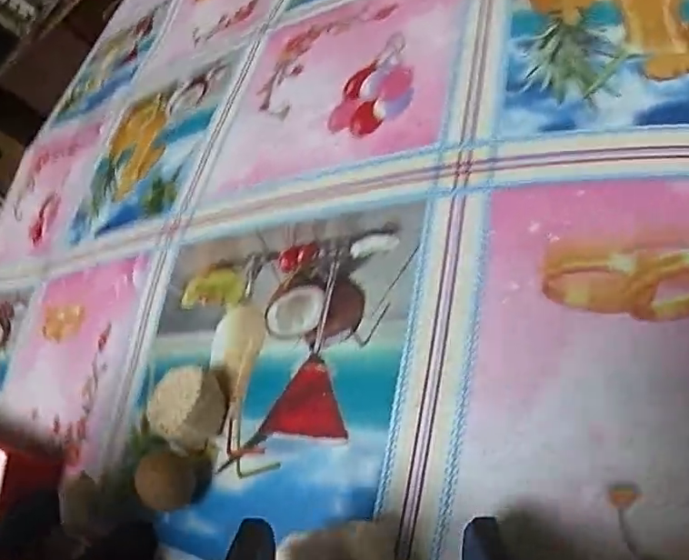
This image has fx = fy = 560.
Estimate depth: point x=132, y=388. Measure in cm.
Estimated at 22.7 cm.
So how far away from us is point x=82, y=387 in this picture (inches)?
Looks like 10.0 in.
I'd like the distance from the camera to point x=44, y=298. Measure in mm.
326 mm from the camera.
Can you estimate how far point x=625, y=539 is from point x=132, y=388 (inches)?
They're about 7.8 in apart.
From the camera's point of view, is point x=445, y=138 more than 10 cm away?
yes
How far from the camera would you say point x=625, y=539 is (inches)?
The camera is 4.1 in from point x=625, y=539.
